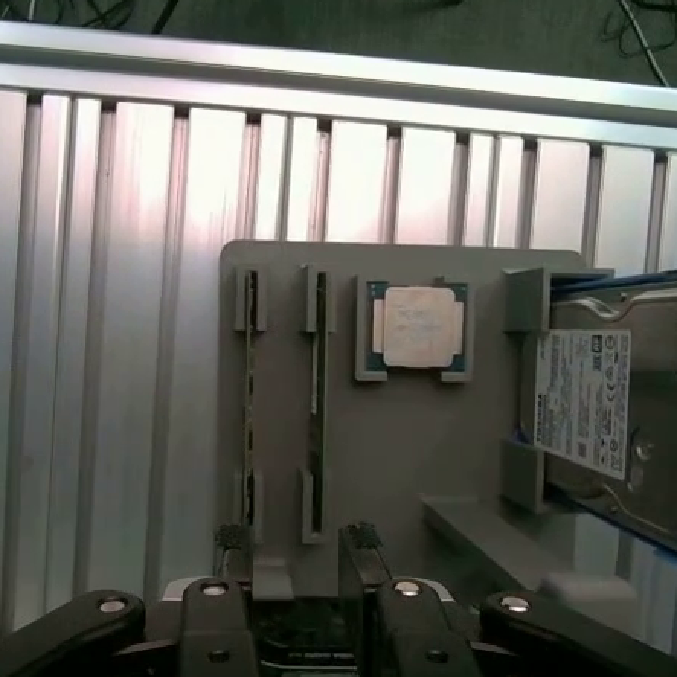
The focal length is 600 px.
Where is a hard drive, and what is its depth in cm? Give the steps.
Position in the image: (636, 415)
Endpoints: (638, 284), (638, 534)
Size in the image = 534 - 284 = 250 px
Actual size ≈ 10.1 cm
Depth = focal length * actual size / size in the image = 600 * 10.1 / 250 = 24.2 cm
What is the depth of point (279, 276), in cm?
33.0
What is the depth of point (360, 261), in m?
0.33
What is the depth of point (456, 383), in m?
0.34
